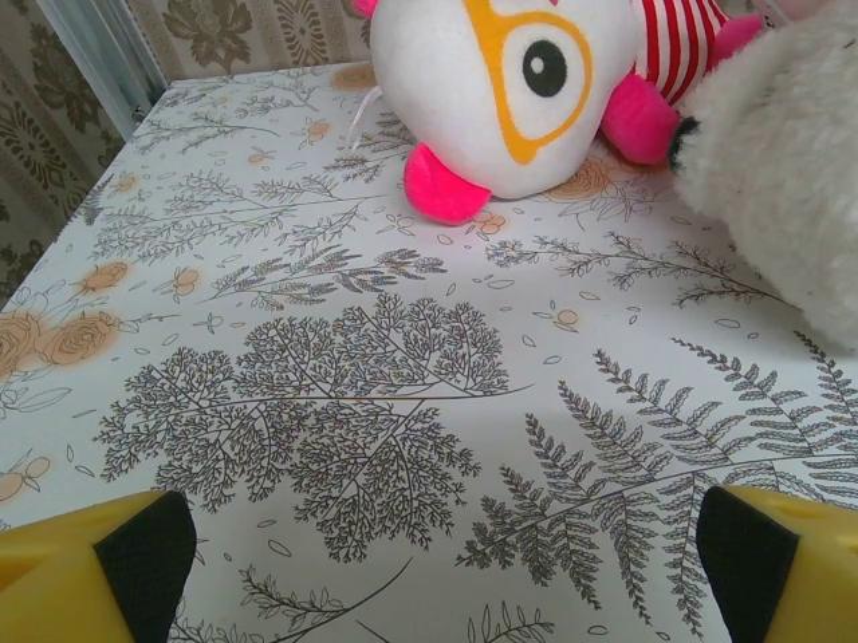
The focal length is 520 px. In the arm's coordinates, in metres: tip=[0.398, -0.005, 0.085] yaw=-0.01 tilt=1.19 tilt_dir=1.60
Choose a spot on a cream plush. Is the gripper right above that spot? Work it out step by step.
Cream plush: at (791, 146)
Going straight down, the gripper lands at: (469, 611)
Gap right in the image ≈ 0.093 m
Gap up in the image ≈ 0.087 m
Image right, in the arm's axes = (cos(yaw), sin(yaw)) = (cos(-0.01), sin(-0.01)) = (1.000, -0.010)
Image up, in the arm's axes = (-sin(yaw), cos(yaw)) = (0.010, 1.000)
Move = gap right × image right + gap up × image up = 0.093 × (1.000, -0.010) + 0.087 × (0.010, 1.000) = (0.094, 0.086) m
Target = tip + move = (0.398, -0.005) + (0.094, 0.086) = (0.492, 0.081) m
Distance to move = √(0.094² + 0.086²) = 0.127 m
Lined up (within 0.02 m)? 0.127 ≥ 0.02, so no
